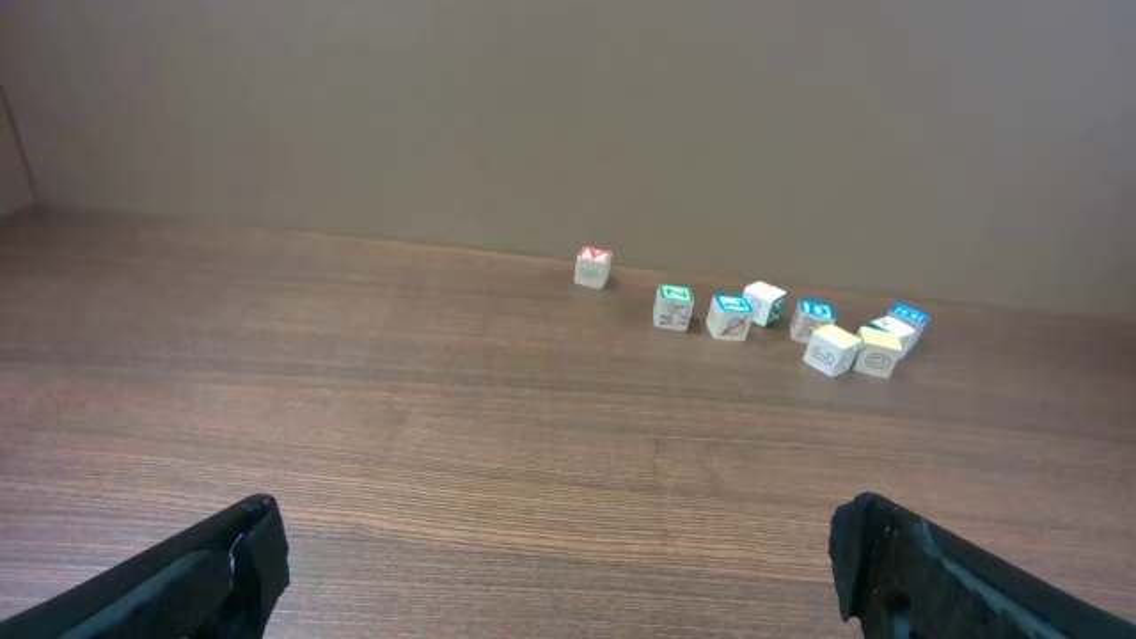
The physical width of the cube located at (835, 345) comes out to 38 mm.
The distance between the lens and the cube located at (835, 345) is 474 mm.
